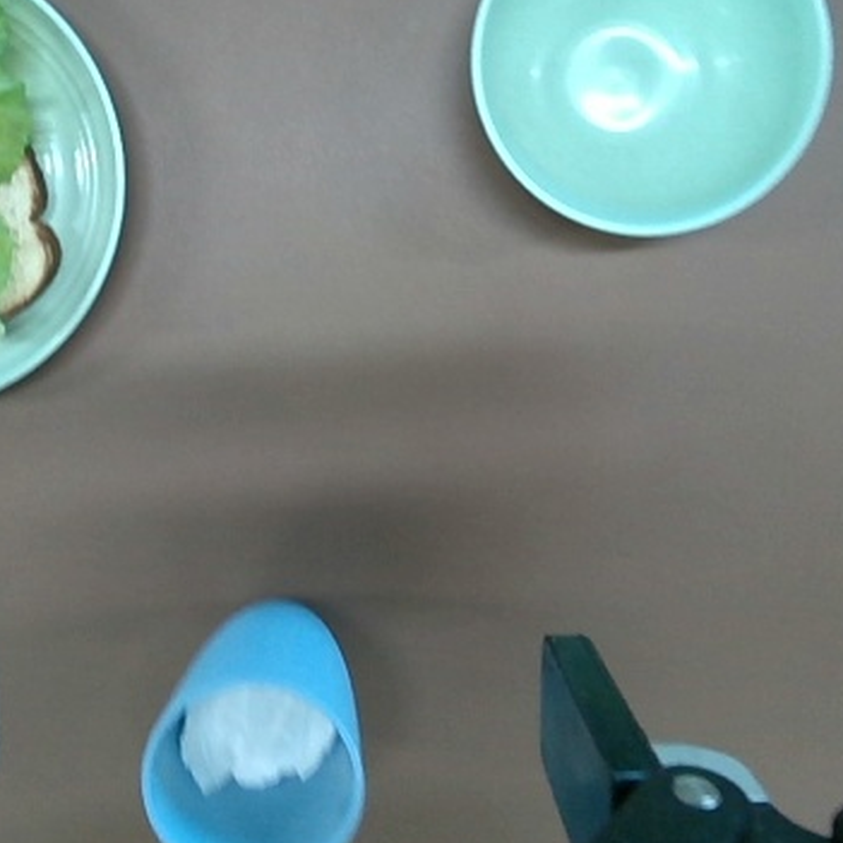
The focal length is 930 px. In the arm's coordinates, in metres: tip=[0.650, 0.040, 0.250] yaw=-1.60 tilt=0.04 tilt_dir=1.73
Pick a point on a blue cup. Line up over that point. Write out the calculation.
Blue cup: at (291, 824)
Going straight down, the gripper lands at: (328, 389)
Error right in the image ~ -0.015 m
Error up in the image ~ -0.161 m
Image right, in the arm's axes = (cos(yaw), sin(yaw)) = (cos(-1.60), sin(-1.60)) = (-0.029, -1.000)
Image up, in the arm's axes = (-sin(yaw), cos(yaw)) = (1.000, -0.029)
Move = error right * image right + error up * image up = -0.015 * (-0.029, -1.000) + (-0.161) * (1.000, -0.029) = (-0.161, 0.020) m
Goal = tip + move = (0.650, 0.040) + (-0.161, 0.020) = (0.489, 0.060) m
Distance to move = sqrt((-0.161)**2 + 0.020**2) = 0.162 m
Lined up before the move (within 0.02 m)? 0.162 >= 0.02, so no
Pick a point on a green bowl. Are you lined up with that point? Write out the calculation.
Green bowl: at (649, 37)
Going straight down, the gripper lands at: (328, 389)
Error right in the image ~ 0.139 m
Error up in the image ~ 0.150 m
Image right, in the arm's axes = (cos(yaw), sin(yaw)) = (cos(-1.60), sin(-1.60)) = (-0.029, -1.000)
Image up, in the arm's axes = (-sin(yaw), cos(yaw)) = (1.000, -0.029)
Move = error right * image right + error up * image up = 0.139 * (-0.029, -1.000) + 0.150 * (1.000, -0.029) = (0.146, -0.143) m
Goal = tip + move = (0.650, 0.040) + (0.146, -0.143) = (0.796, -0.103) m
Distance to move = sqrt(0.146**2 + (-0.143)**2) = 0.204 m
Lined up (within 0.02 m)? 0.204 >= 0.02, so no
